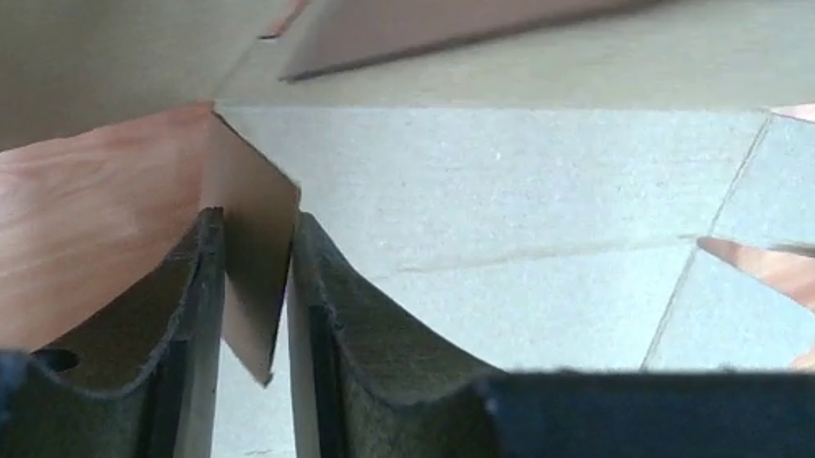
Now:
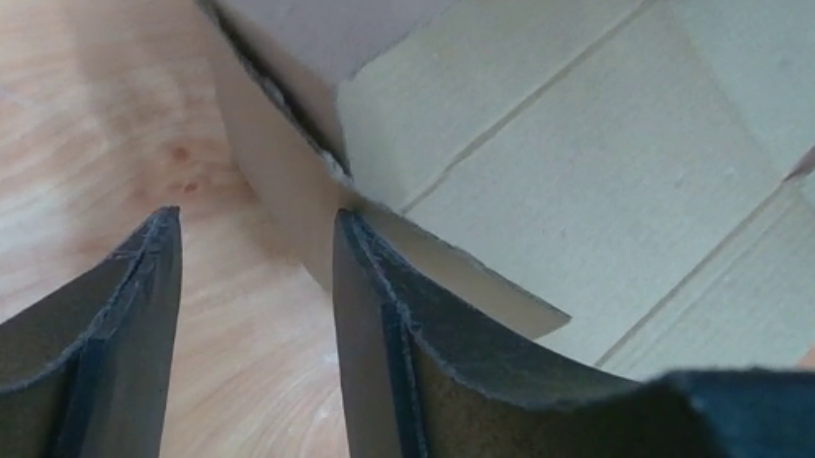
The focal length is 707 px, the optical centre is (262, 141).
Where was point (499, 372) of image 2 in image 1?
on the gripper
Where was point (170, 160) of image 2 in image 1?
hidden
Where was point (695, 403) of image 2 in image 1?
on the gripper
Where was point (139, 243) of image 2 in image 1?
on the gripper
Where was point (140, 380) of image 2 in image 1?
on the gripper
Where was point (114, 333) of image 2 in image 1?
on the gripper
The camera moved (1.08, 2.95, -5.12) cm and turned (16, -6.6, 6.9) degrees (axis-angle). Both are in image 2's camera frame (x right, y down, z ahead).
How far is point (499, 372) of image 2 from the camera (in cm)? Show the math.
Match in image 1: it moves with the camera, so can't triangulate
Depth by eye ≈ 7.1 cm
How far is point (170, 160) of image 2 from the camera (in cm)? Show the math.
Match in image 1: hidden, so can't triangulate
Depth by eye ≈ 23.1 cm
